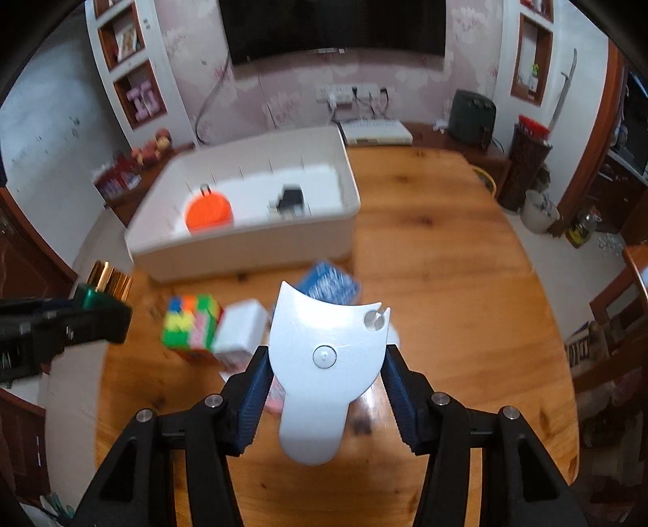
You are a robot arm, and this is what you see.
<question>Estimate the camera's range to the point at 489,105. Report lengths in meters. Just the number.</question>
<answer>0.802</answer>
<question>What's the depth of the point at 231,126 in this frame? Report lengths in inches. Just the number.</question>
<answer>45.4</answer>
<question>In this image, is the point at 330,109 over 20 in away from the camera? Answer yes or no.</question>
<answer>Yes.</answer>
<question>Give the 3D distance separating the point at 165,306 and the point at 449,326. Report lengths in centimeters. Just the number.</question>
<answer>36.0</answer>
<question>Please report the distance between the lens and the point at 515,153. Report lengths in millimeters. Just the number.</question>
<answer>937</answer>
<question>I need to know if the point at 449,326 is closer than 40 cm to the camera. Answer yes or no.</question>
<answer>Yes.</answer>
